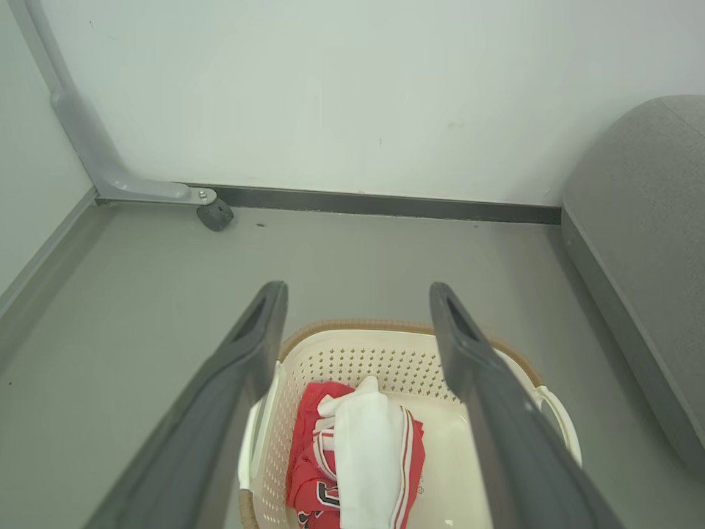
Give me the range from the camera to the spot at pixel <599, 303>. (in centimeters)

The range from the camera to the spot at pixel <599, 303> is 60.2cm.

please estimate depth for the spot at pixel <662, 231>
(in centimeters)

The spot at pixel <662, 231> lies at roughly 48.2cm from the camera.

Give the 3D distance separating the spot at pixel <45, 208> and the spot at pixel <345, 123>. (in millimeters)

The actual distance between the spot at pixel <45, 208> and the spot at pixel <345, 123> is close to 506mm.

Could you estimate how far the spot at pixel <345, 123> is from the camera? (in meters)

The spot at pixel <345, 123> lies at roughly 0.650m from the camera.

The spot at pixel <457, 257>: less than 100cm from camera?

Yes.

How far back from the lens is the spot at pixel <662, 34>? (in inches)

The spot at pixel <662, 34> has a depth from the camera of 21.3in.

